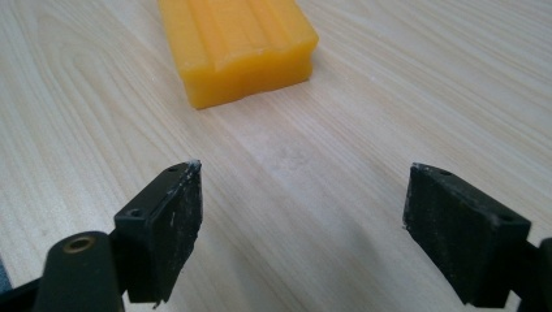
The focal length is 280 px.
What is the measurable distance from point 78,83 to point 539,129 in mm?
255

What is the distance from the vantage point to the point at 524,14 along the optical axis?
19.5 centimetres

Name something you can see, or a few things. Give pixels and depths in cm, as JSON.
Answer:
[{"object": "block", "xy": [237, 44], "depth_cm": 13.6}]

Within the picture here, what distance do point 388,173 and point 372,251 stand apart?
3.9 centimetres

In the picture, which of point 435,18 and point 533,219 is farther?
point 435,18

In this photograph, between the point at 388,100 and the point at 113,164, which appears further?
the point at 388,100

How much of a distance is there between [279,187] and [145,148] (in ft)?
0.23

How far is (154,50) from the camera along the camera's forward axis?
0.572ft

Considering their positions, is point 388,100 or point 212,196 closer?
point 212,196

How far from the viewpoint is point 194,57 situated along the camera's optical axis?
0.13 meters

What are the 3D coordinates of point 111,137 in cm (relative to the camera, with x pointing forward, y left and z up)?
(14.3, 8.3, 1.0)

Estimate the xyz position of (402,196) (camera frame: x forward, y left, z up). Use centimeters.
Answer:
(13.1, -5.9, -1.9)

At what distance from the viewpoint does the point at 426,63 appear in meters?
0.17

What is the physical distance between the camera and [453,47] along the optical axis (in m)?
0.18

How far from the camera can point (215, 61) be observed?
131mm

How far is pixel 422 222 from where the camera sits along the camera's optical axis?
0.09 m

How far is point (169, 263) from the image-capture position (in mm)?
71

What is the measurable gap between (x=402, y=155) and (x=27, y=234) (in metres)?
0.17
